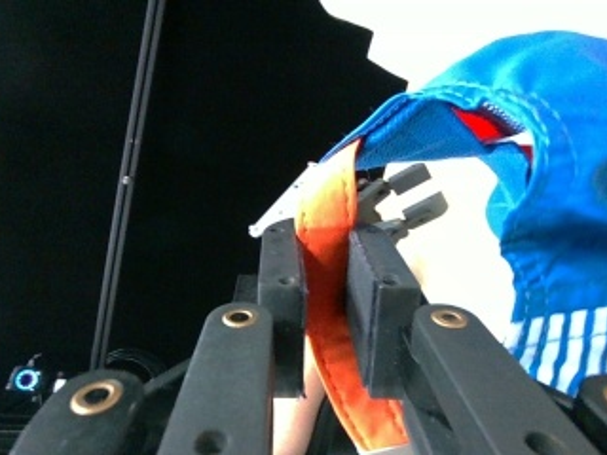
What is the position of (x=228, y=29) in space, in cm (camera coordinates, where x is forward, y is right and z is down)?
(112.0, -20.6, -54.5)

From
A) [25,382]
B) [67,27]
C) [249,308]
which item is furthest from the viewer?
[25,382]

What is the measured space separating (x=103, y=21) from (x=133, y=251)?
23.88 inches

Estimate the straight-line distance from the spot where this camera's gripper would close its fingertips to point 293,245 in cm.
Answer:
1.7

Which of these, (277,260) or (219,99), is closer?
(277,260)

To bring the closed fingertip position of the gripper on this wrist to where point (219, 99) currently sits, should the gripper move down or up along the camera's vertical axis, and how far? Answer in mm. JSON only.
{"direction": "up", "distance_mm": 367}

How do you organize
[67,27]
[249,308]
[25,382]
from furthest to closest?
[25,382]
[67,27]
[249,308]

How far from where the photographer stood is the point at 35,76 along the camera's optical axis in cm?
99.2

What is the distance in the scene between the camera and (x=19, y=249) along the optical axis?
107.1cm

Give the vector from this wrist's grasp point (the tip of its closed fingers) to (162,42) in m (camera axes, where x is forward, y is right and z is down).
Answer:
(0.957, -0.378, -0.496)

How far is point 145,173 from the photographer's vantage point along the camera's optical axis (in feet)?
3.69

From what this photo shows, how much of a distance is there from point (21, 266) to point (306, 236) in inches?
49.04

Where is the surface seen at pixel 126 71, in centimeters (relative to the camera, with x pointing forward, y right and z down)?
(104.7, -46.1, -40.7)

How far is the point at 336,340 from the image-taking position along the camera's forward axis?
10.6 centimetres

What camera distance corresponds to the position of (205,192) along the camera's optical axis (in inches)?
47.14

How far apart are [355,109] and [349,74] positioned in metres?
0.10

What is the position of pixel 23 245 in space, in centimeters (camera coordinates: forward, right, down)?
(107.2, -75.3, 4.9)

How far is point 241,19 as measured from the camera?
1.13 meters

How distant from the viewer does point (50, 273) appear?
1108 mm

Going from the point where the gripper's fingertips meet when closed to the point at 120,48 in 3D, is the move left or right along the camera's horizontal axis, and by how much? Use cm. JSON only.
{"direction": "left", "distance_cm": 47.4}

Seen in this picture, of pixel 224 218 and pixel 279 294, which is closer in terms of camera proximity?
pixel 279 294

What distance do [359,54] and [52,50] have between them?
2.751 feet

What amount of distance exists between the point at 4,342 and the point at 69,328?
17.0 cm

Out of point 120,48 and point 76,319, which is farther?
point 76,319

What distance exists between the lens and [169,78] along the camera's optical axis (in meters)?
1.09

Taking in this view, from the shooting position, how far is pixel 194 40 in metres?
1.10

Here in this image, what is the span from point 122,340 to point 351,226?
1.28 m
